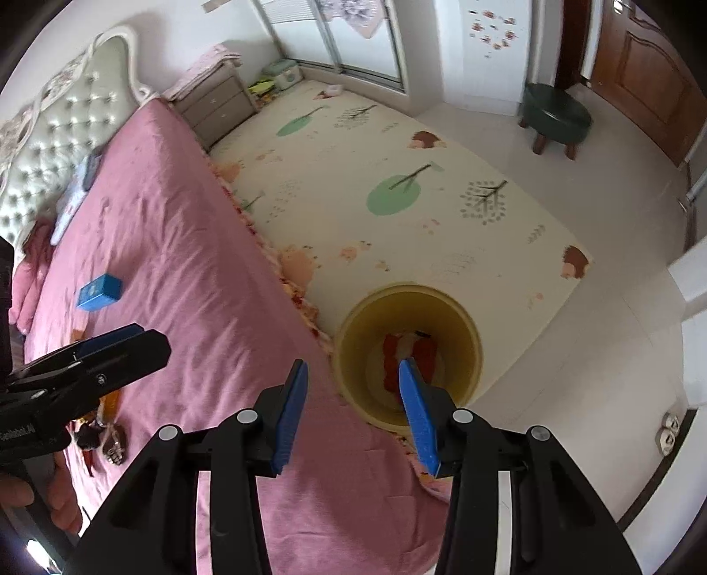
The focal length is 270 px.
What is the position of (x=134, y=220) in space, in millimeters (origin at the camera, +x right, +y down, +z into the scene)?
(-502, -177, 462)

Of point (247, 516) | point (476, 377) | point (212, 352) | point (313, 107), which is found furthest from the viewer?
point (313, 107)

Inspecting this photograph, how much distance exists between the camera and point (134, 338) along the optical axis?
0.090 m

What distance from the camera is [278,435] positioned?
0.073 metres

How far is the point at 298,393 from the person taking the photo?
0.329 feet

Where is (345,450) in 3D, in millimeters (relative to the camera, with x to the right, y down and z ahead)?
(-7, 176, 276)

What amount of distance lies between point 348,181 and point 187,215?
70.3 centimetres

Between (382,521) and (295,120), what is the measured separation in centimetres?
160.9

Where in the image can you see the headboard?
(66, 120)

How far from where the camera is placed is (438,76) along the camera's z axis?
2.976ft

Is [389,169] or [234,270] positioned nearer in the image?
[234,270]

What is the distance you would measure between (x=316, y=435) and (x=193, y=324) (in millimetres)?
217

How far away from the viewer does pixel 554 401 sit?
23.76 inches

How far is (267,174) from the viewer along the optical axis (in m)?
1.116

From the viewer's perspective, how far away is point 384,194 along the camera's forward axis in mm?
934

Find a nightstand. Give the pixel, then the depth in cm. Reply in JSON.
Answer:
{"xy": [217, 106], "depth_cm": 117.4}

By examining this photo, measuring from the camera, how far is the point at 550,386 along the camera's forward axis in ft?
2.037

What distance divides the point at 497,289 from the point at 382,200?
1.645 ft

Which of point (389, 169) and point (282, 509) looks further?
point (389, 169)

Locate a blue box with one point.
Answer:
[100,292]
